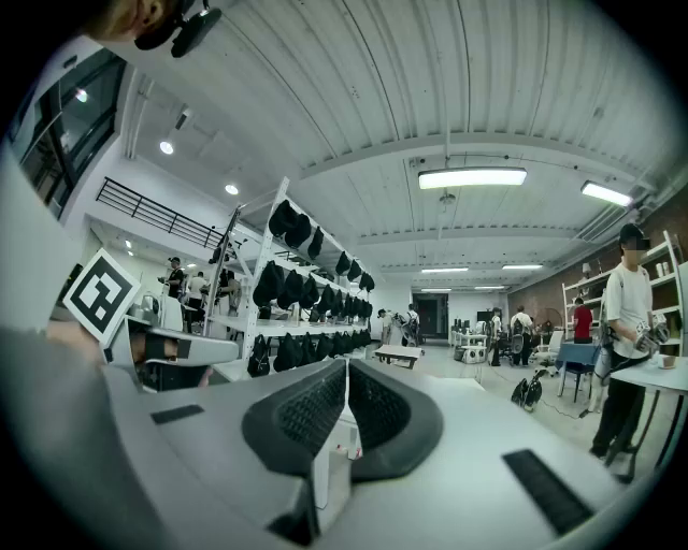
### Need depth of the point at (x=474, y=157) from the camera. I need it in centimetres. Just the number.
130.6

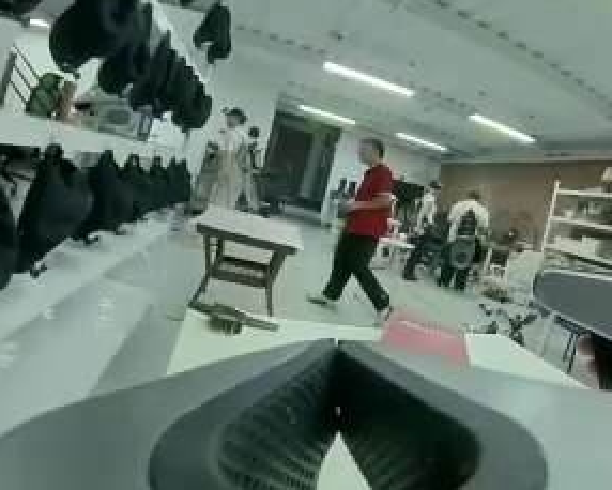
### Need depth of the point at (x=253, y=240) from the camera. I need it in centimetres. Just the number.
196.8

